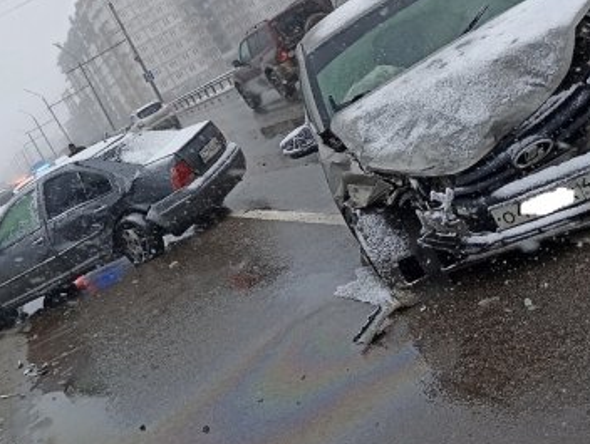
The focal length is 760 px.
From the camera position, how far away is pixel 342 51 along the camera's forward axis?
5.77m

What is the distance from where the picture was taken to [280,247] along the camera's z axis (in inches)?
292

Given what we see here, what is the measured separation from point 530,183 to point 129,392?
3459mm

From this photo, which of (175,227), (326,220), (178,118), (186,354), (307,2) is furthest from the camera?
(178,118)

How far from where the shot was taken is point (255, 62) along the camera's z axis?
1706cm

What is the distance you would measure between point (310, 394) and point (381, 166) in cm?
138

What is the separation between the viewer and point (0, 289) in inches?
384

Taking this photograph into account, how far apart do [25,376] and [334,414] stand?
4587 millimetres

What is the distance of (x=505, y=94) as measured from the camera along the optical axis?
423 centimetres

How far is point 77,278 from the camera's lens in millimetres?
9992

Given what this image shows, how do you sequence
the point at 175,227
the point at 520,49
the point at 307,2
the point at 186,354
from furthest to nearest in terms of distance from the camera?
the point at 307,2 → the point at 175,227 → the point at 186,354 → the point at 520,49

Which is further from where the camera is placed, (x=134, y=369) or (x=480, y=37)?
(x=134, y=369)

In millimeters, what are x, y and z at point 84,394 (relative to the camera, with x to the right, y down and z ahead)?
(-1798, 1461, 6443)

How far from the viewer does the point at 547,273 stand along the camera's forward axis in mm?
4485

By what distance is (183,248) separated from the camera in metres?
9.21

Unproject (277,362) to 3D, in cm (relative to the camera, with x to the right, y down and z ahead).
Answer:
(-14, 91, 514)

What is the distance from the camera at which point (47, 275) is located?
9.64 m

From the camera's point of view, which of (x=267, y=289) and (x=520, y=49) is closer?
(x=520, y=49)

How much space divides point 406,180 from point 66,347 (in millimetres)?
4870

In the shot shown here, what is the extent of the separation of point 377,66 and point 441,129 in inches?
49.6

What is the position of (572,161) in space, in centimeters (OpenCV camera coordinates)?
(139, -32, 409)

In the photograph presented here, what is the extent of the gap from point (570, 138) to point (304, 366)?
6.76 feet
